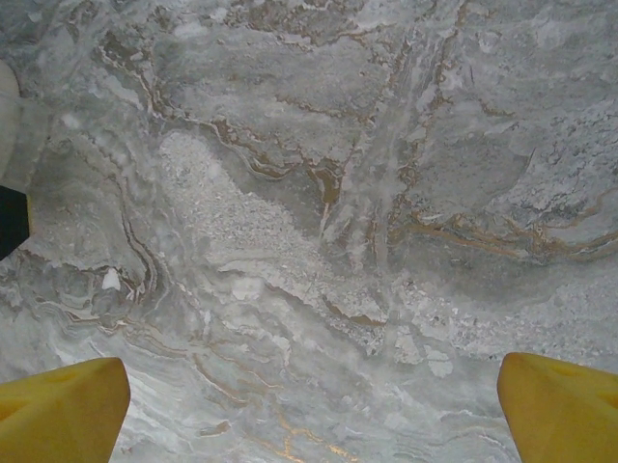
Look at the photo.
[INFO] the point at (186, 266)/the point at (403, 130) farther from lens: The point at (186, 266).
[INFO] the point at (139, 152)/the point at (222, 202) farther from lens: The point at (139, 152).
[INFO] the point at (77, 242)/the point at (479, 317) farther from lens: The point at (77, 242).
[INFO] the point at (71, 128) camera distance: 37 centimetres.
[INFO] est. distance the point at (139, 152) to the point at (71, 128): 11 centimetres.
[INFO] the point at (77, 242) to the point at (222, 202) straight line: 16 centimetres.
